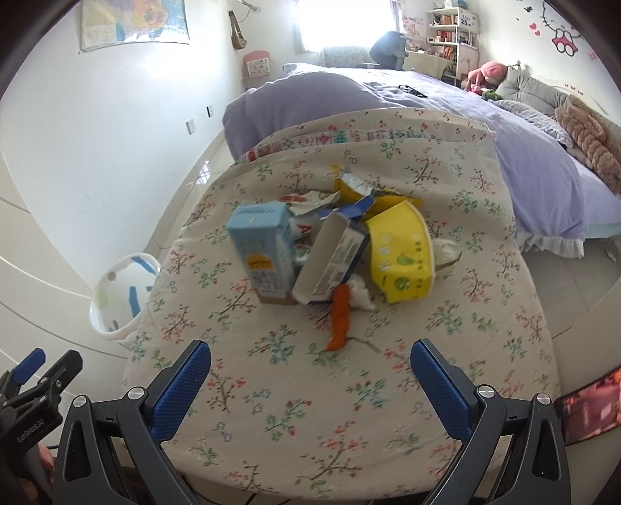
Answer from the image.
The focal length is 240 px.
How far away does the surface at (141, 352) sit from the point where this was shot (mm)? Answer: 248
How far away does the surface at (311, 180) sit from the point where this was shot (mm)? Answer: 334
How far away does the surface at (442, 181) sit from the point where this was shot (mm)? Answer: 313
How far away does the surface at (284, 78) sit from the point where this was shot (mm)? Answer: 304
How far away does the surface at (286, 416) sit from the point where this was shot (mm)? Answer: 203
